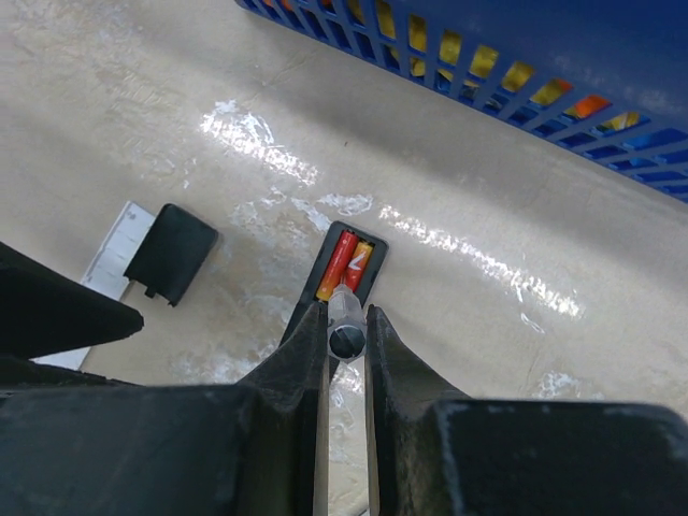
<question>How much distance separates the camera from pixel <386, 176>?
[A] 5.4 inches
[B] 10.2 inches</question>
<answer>B</answer>
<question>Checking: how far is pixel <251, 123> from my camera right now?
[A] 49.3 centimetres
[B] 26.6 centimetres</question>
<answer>B</answer>
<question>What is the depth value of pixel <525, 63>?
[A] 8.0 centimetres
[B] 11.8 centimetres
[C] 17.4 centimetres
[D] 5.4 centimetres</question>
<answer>C</answer>
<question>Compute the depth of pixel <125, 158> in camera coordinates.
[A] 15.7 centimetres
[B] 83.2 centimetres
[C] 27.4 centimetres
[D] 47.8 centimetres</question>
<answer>C</answer>
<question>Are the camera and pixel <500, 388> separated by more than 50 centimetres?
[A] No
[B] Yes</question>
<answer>A</answer>
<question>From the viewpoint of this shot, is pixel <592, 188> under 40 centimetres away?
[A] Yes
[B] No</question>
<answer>A</answer>
